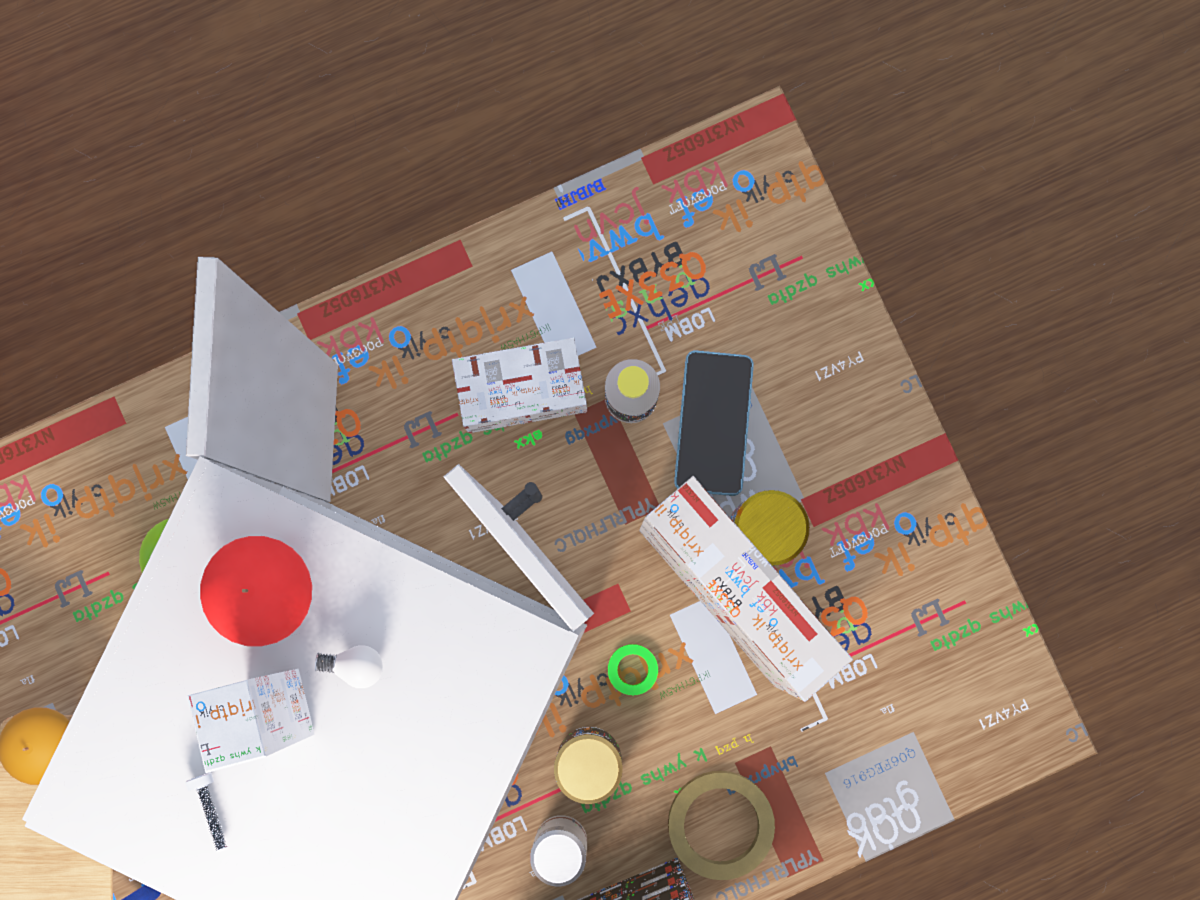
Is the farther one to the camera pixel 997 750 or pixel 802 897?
pixel 802 897

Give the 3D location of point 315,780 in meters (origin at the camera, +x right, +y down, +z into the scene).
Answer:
(-0.199, 0.232, 1.324)

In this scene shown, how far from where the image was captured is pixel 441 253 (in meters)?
1.975

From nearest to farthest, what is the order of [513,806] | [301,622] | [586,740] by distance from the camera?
1. [301,622]
2. [586,740]
3. [513,806]

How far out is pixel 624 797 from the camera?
75.97 inches

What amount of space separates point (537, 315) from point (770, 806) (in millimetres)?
557

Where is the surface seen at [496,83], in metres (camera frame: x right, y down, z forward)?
(-0.152, -0.538, 2.772)

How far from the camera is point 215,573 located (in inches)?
50.13

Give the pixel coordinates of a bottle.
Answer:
(632, 391)

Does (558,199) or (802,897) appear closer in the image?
(558,199)

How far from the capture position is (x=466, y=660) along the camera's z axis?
133.0 centimetres

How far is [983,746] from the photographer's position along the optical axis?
193.2cm

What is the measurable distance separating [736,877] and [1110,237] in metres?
1.280

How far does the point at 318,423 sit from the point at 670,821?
532 mm

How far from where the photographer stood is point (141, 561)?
189.1 cm

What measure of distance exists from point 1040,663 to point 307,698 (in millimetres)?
898

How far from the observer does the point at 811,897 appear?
267.6 cm

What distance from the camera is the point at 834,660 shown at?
5.363ft
